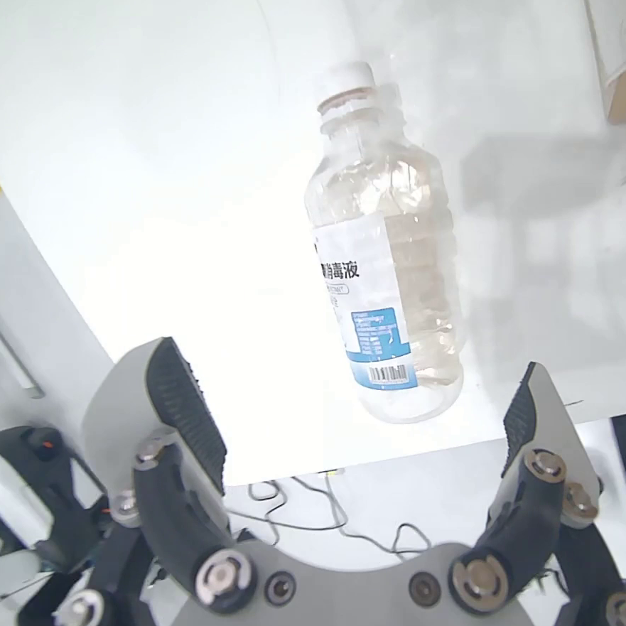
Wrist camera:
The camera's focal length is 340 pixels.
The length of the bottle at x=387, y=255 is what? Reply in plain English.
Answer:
Around 17.8 cm, longest side.
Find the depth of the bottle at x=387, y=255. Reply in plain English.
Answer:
I'd say 15.6 cm.
